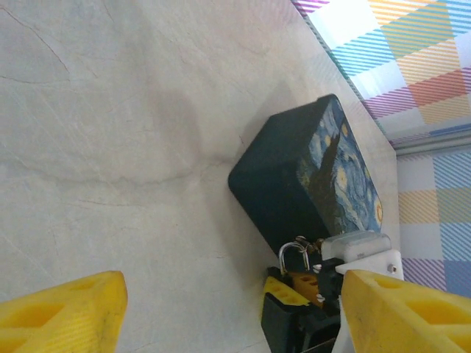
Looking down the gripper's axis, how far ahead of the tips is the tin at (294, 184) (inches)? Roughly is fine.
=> ~5 inches
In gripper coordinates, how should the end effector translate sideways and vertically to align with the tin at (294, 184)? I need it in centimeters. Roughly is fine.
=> 5 centimeters right, 3 centimeters down
